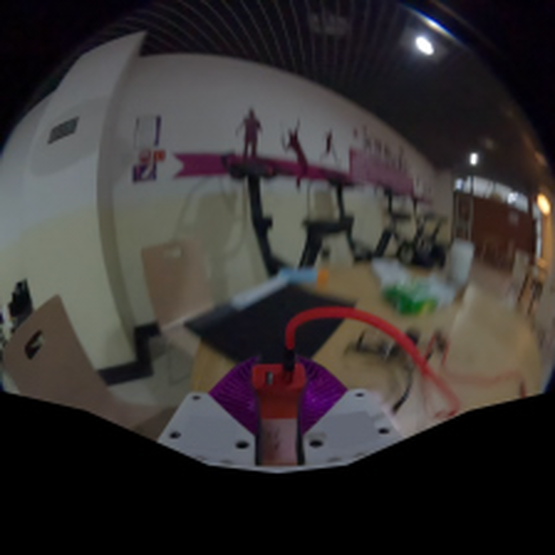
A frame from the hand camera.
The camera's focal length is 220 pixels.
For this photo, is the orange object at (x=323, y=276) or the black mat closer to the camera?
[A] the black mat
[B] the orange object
[A] the black mat
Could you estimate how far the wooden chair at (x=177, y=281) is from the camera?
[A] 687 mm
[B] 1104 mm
[B] 1104 mm
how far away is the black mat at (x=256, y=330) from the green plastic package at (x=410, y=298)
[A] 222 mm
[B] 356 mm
[B] 356 mm
